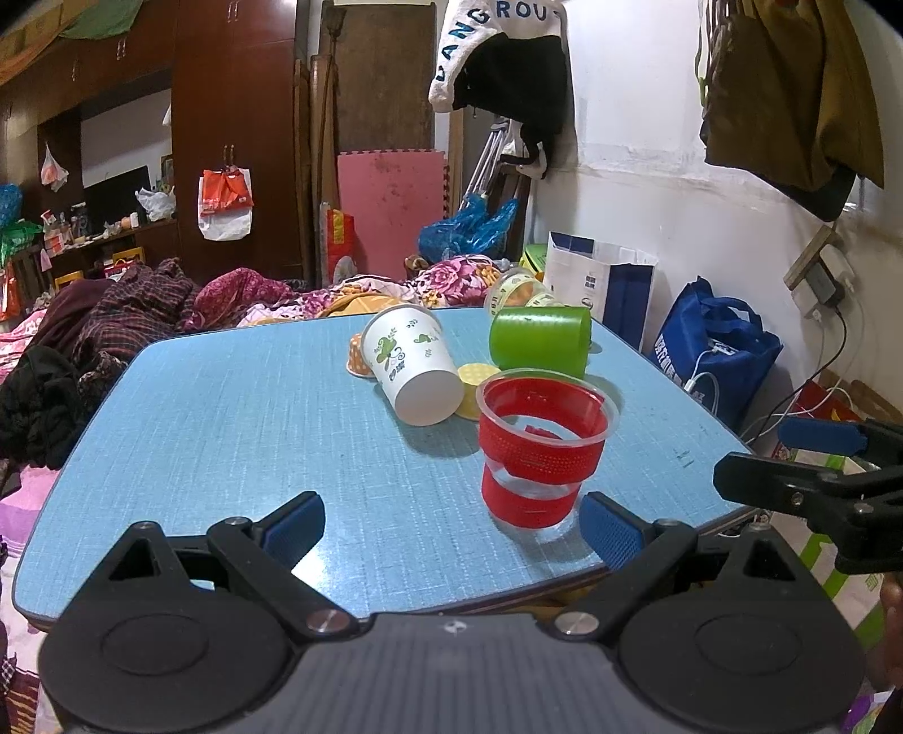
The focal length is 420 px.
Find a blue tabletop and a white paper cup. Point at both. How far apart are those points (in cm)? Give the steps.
Blue tabletop: pixel (237, 418), depth ≈ 30.9 cm
White paper cup: pixel (411, 370), depth ≈ 28.3 cm
Offset across the image ≈ 15.0 cm
Depth offset = 30.9 - 28.3 = 2.6 cm
Straight-line distance = sqrt(offset across the image^2 + depth offset^2) = sqrt(15.0^2 + 2.6^2) = 15.2 cm
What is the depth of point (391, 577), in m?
0.202
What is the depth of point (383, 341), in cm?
31.0
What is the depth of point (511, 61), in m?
1.025
